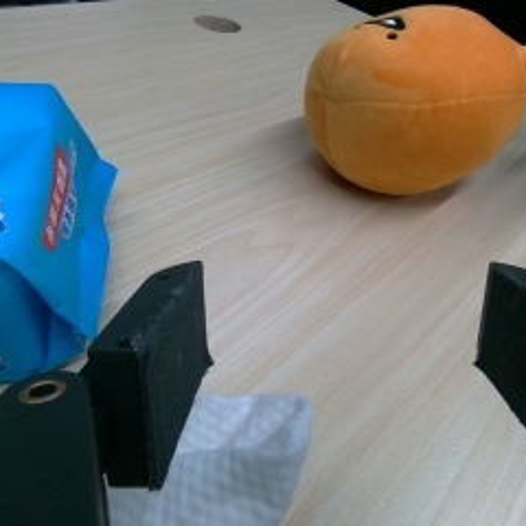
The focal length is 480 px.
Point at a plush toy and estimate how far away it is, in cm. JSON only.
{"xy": [424, 82], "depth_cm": 25.1}
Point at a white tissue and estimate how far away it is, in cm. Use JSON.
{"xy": [233, 478], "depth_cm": 10.9}
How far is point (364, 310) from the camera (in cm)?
23.7
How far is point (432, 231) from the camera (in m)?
0.300
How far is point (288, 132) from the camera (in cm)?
35.4
